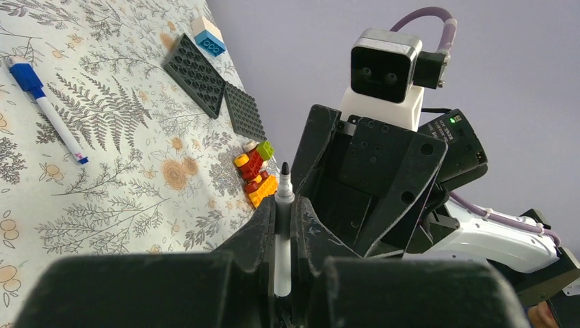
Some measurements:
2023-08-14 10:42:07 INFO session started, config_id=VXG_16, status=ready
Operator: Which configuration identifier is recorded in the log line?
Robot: The recorded configuration identifier is VXG_16.
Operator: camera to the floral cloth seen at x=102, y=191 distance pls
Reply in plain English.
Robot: 30.6 cm or so.
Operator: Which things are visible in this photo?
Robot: The photo shows a floral cloth, a blue-capped marker, a white marker with a black tip, dark flat studded plates, colourful toy bricks, and robot equipment.
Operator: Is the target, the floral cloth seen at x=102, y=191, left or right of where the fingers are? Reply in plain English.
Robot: Easy: left.
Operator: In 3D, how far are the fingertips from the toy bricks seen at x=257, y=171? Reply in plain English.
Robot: About 43.1 cm straight-line.
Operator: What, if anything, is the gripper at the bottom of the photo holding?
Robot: A white marker with a black tip
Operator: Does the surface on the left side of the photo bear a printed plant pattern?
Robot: Yes, it does.
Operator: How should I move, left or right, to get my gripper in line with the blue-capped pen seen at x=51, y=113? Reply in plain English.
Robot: I'd say left.
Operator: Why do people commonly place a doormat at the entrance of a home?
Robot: People place a doormat there so that dirt and moisture can be wiped from shoes before entering.
